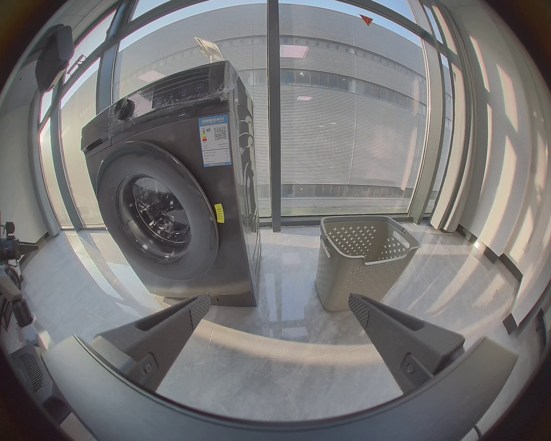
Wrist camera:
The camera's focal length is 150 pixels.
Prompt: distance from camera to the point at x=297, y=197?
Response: Around 1155 millimeters.

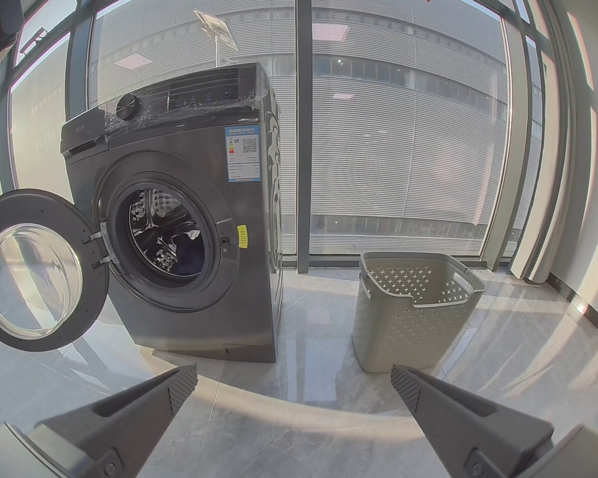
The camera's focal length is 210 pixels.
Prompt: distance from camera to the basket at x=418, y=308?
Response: Around 479 millimeters.

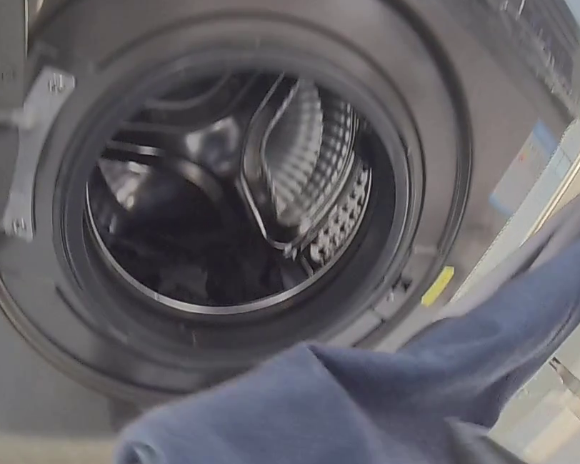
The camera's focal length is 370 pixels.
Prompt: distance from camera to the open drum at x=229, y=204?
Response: Around 592 millimeters.

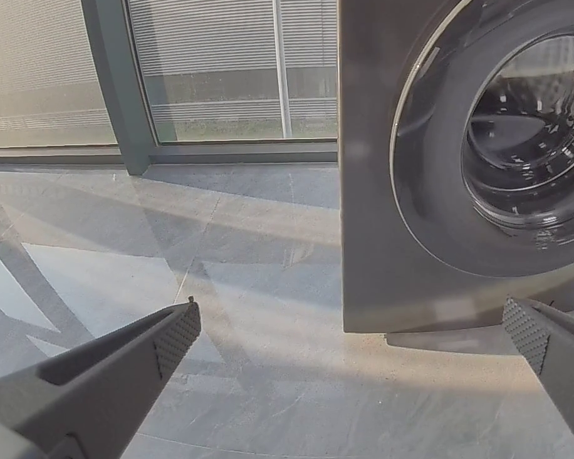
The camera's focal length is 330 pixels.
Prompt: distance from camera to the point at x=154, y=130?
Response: Around 1254 millimeters.

